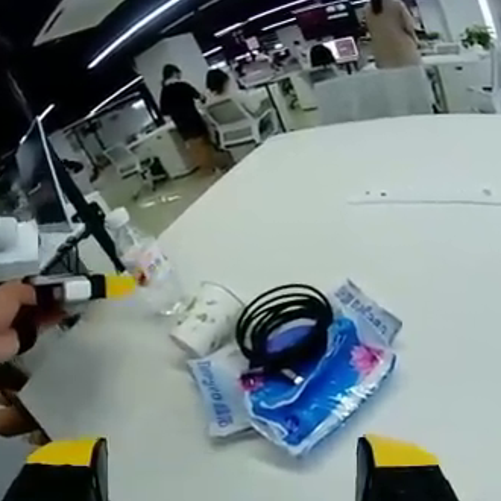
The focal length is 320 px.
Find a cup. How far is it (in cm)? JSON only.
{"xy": [205, 325], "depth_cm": 35.9}
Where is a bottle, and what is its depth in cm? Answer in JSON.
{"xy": [141, 254], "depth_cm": 42.4}
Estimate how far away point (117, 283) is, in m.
0.361
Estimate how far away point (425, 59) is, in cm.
188.6
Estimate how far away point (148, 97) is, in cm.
441.8
